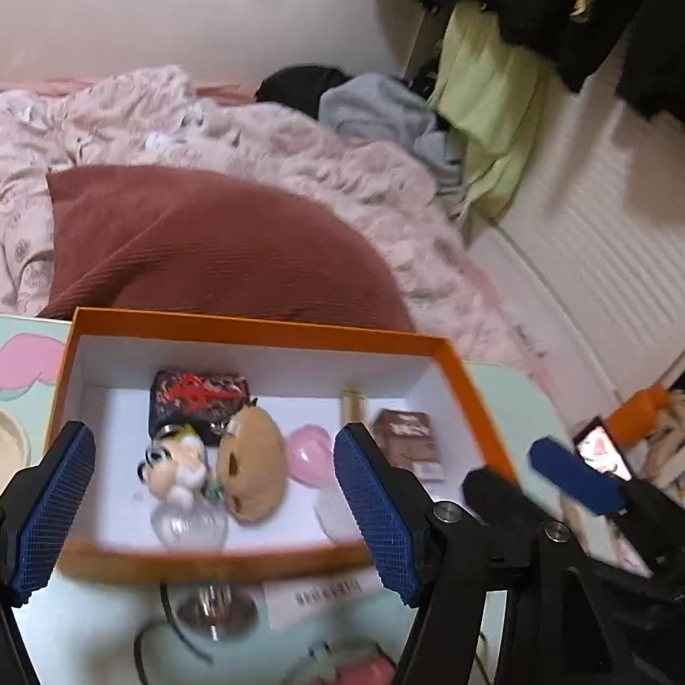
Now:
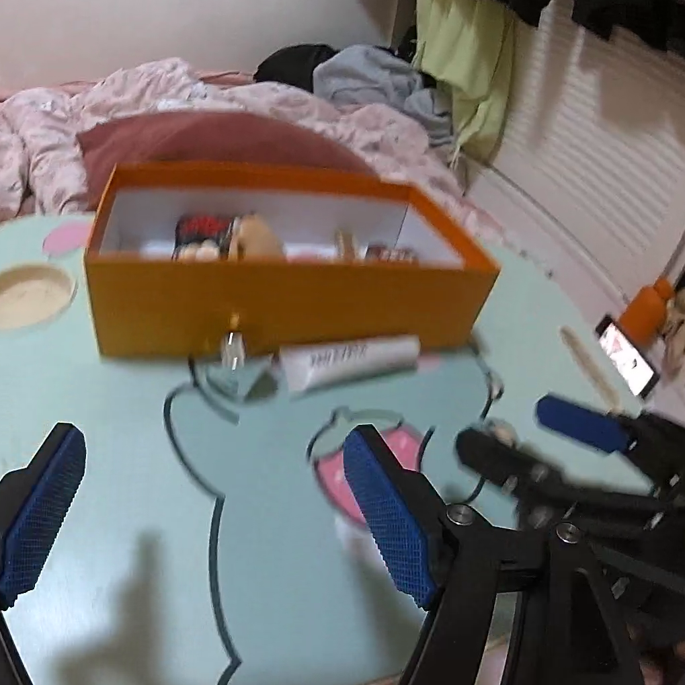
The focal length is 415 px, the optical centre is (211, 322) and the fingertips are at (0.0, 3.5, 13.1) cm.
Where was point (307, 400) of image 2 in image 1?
[285, 636]
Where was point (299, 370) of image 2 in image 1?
[282, 609]
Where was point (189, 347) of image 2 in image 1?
[162, 575]
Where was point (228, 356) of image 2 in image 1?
[207, 597]
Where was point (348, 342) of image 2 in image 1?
[338, 575]
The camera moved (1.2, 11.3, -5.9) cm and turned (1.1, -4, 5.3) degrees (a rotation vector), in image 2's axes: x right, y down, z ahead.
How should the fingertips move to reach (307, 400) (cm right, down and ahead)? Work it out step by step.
In image 1: (285, 636)
Lens distortion: too large to triangulate
Estimated depth ≈ 21.4 cm
Right of the camera ≈ 5.1 cm
Down from the camera ≈ 4.2 cm
Offset = (right, down, depth) − fingertips = (5.1, 4.2, 21.4) − (0.0, 3.5, 13.1) = (5.1, 0.7, 8.3) cm
Between the fingers? no
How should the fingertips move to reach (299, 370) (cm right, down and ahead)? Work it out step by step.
In image 1: (282, 609)
Lens distortion: too large to triangulate
Estimated depth ≈ 21.9 cm
Right of the camera = (x − centre x) × depth ÷ focal length = (299 − 211) × 21.9 ÷ 415 = 4.6 cm
Down from the camera = (y − centre y) × depth ÷ focal length = (370 − 322) × 21.9 ÷ 415 = 2.5 cm
Offset = (right, down, depth) − fingertips = (4.6, 2.5, 21.9) − (0.0, 3.5, 13.1) = (4.6, -1.0, 8.8) cm
Between the fingers? no
